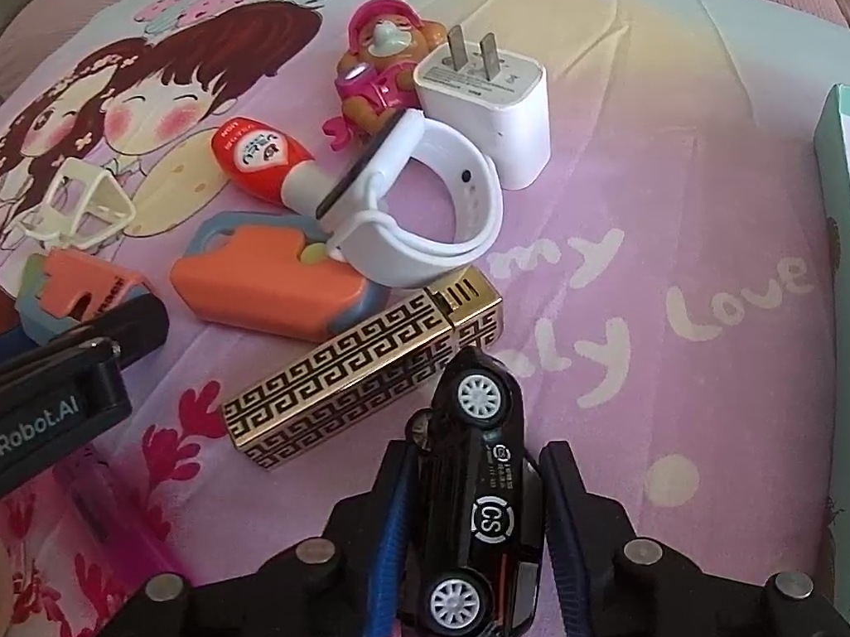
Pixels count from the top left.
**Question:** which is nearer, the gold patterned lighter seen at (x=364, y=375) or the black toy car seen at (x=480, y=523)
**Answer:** Looks like the black toy car.

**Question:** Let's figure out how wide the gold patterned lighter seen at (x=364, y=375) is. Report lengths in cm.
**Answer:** About 2.3 cm across.

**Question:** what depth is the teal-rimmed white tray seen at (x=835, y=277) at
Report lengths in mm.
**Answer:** Somewhere near 134 mm.

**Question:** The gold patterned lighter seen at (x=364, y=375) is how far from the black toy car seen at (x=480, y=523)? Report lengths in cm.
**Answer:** 4.9 cm

